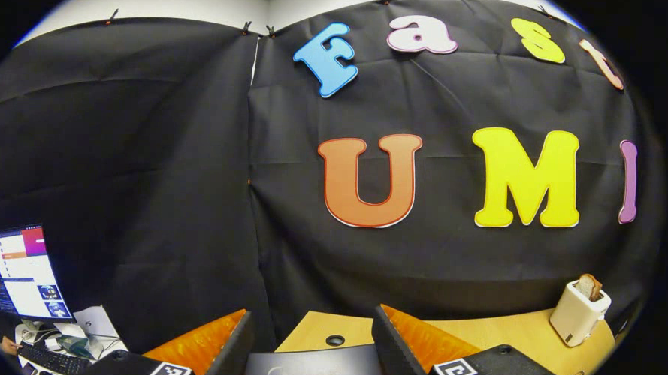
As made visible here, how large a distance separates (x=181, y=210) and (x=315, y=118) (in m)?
0.567

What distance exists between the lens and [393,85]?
0.653m

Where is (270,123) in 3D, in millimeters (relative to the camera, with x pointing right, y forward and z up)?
(-228, 838, 275)

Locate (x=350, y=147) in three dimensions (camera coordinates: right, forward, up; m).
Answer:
(0.051, 0.711, 0.138)

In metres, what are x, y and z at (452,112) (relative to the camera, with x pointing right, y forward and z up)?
(0.322, 0.567, 0.238)

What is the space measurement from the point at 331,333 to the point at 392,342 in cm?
62.6

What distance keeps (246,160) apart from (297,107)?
29.8cm

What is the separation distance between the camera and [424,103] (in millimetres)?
609

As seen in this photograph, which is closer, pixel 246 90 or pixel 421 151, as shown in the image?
pixel 421 151

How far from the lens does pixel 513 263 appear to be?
48.1 cm

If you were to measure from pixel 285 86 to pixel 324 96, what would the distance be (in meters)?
0.193

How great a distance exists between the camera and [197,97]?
70.9cm

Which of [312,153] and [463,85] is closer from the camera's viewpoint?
[463,85]

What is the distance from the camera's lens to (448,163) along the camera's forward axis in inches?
22.76

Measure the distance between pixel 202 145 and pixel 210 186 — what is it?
0.544 feet

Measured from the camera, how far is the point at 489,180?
520 mm

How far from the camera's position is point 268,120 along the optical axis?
0.843 m

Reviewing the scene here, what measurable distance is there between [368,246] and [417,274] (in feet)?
0.560

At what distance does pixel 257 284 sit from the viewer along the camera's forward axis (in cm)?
80.7

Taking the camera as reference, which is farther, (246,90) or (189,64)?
(246,90)

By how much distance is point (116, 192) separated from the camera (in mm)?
505
